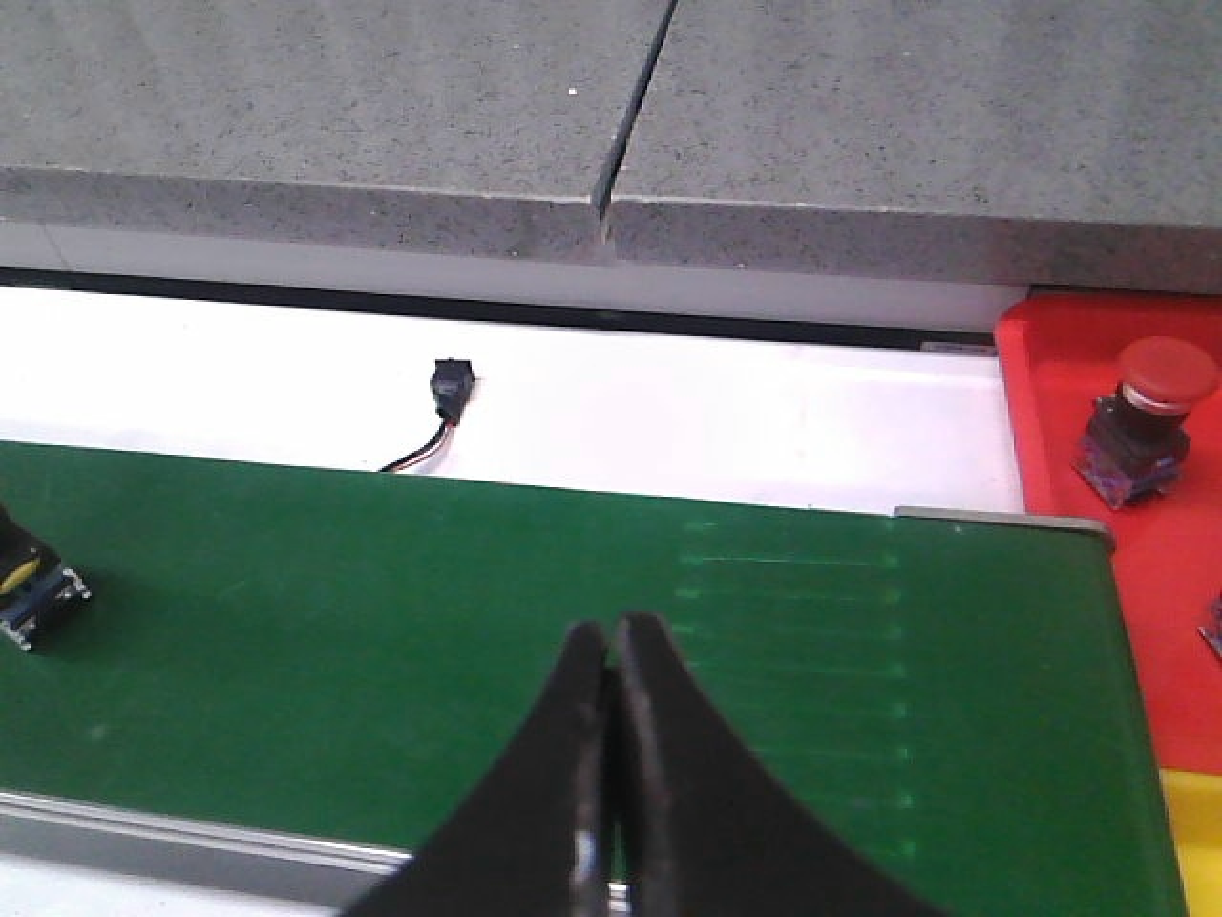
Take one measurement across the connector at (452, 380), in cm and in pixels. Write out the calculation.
Real size ~ 3.4 cm
Opposite edges: (442, 417), (459, 360)
Apparent size = sqrt((459 - 442)**2 + (417 - 360)**2) = 59 px
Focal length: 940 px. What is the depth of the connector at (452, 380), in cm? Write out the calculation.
Distance = focal length * real size / apparent size = 940 * 3.4 / 59 = 54.2 cm
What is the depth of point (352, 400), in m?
0.523
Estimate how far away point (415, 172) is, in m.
0.500
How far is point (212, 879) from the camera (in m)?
0.343
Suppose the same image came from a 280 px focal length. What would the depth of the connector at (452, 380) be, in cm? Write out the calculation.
Distance = focal length * real size / apparent size = 280 * 3.4 / 59 = 16.1 cm
